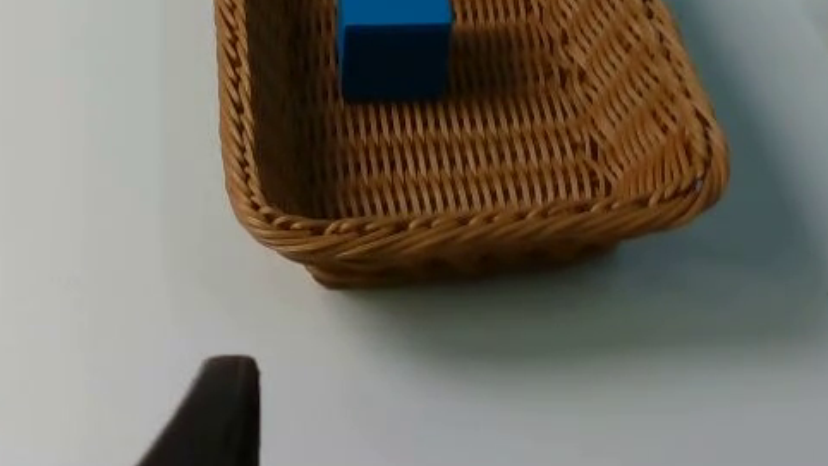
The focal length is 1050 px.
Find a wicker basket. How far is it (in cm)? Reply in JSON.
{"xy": [572, 140], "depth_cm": 49.8}
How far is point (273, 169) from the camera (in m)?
0.452
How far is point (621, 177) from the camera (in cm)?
47.1
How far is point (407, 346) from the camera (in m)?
0.441
